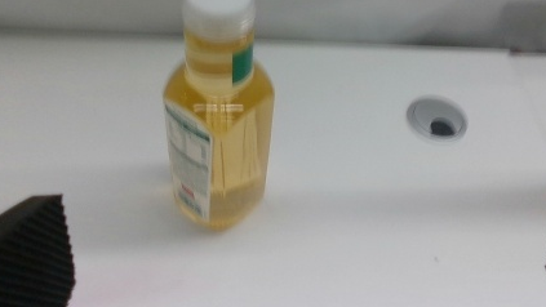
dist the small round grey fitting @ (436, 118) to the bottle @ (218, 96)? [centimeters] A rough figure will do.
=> 27 centimeters
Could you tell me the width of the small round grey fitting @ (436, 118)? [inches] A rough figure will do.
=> 2 inches
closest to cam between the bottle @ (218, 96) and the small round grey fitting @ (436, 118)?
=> The bottle
